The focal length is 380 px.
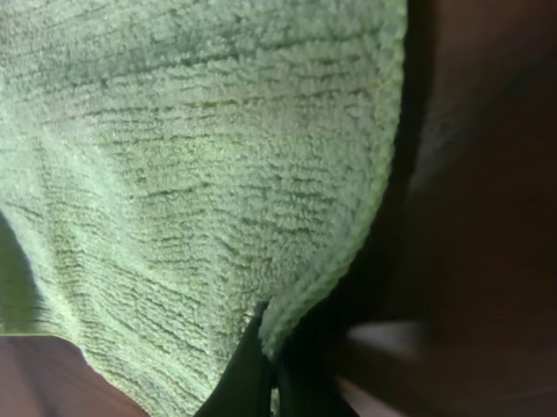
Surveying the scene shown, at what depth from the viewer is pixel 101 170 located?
0.121 metres

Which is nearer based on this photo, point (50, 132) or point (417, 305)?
point (417, 305)

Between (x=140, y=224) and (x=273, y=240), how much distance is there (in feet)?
0.173

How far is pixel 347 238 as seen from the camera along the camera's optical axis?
7.3cm

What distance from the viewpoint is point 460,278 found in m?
0.063

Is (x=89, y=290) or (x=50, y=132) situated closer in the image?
(x=50, y=132)

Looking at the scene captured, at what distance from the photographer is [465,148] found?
2.21 inches

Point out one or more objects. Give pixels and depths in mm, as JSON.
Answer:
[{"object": "cloth", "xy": [167, 174], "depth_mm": 101}]

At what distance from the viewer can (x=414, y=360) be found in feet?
0.242

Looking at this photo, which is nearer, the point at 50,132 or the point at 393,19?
the point at 393,19

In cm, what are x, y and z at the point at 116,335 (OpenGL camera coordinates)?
(-6.8, -5.3, -15.5)

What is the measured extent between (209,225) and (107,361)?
0.115 m

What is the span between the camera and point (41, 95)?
0.131 m

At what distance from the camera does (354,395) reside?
0.284ft

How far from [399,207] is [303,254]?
0.078ft

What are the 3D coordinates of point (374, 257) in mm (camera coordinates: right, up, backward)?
(18, -9, -72)

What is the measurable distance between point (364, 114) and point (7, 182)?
0.188m

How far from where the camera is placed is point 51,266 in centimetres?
17.7
